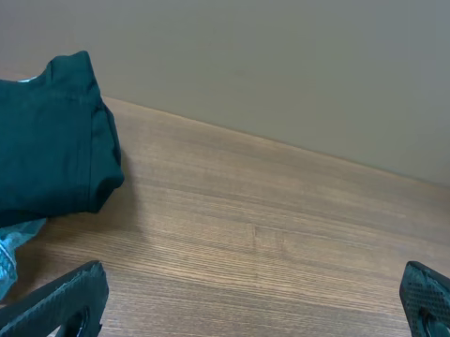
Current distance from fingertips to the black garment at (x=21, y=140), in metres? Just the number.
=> 0.268
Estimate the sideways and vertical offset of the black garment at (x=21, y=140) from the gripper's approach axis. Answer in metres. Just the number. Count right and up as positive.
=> (-0.204, -0.020)
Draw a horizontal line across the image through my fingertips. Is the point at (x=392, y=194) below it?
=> no
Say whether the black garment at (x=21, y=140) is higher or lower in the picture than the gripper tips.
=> higher
